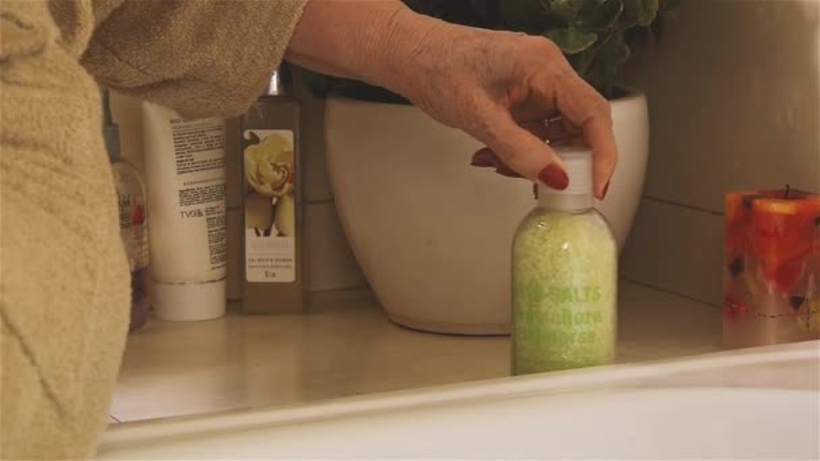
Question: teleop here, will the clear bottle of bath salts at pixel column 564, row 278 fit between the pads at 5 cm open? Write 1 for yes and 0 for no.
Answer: 0

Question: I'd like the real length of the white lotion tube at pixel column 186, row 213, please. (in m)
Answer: around 0.16 m

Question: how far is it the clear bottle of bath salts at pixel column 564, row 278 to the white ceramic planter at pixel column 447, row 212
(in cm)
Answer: around 21 cm

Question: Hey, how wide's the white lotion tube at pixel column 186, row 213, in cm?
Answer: around 6 cm

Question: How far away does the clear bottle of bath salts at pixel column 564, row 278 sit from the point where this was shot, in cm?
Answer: around 127 cm

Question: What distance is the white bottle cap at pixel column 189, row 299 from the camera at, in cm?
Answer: around 159 cm

